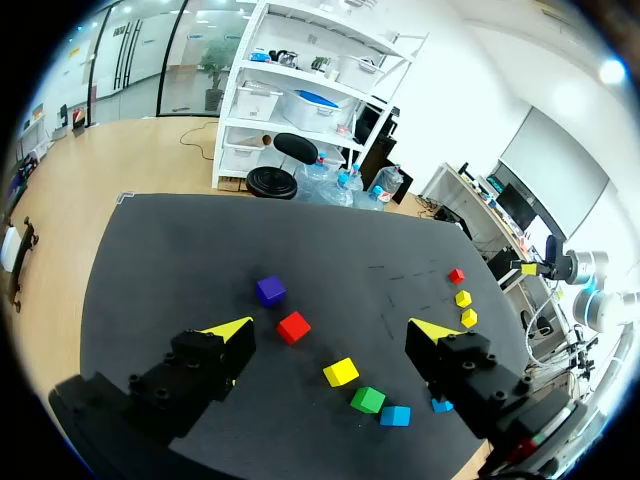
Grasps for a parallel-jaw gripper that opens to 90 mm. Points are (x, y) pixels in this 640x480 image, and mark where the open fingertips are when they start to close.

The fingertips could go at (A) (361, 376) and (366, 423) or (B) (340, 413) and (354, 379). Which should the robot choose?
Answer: A

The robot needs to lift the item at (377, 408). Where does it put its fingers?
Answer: [[337, 412], [386, 389]]

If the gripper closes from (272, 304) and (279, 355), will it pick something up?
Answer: No

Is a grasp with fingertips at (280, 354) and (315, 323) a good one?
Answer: Yes

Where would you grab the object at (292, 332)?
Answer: [[279, 316], [304, 345]]

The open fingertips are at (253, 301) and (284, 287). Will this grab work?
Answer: Yes

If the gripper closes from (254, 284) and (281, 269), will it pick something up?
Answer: No

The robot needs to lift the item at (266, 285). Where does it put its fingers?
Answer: [[258, 277], [280, 311]]

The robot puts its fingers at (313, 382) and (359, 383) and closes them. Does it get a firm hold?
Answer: No

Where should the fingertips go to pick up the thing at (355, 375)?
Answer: [[328, 361], [345, 386]]

